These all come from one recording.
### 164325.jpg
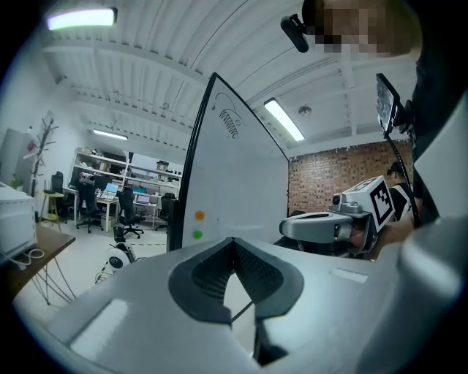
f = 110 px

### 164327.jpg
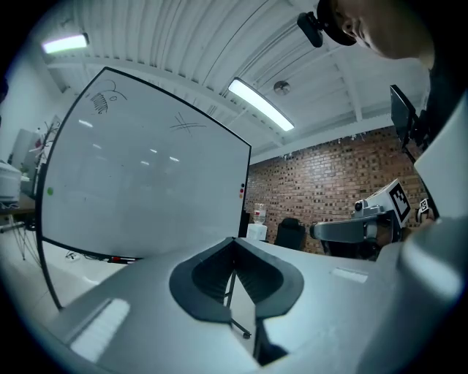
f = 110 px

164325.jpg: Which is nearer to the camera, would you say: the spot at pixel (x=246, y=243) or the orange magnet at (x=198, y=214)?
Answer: The spot at pixel (x=246, y=243)
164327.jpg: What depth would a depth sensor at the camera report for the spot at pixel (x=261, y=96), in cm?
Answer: Approx. 113.5 centimeters
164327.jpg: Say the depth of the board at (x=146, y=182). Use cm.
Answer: Approx. 42.3 centimeters
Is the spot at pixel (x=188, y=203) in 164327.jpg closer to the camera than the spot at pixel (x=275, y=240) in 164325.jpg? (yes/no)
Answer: Yes
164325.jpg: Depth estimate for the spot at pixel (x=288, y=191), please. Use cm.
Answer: Approx. 117.5 centimeters
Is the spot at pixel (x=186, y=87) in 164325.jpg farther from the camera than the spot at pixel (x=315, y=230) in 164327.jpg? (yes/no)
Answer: Yes
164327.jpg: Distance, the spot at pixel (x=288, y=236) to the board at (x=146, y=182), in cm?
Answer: Approx. 202.8 centimeters
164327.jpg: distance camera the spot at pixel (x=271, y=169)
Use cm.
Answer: Approx. 261.0 centimeters
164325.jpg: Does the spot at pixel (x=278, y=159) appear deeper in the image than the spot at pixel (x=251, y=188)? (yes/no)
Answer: Yes
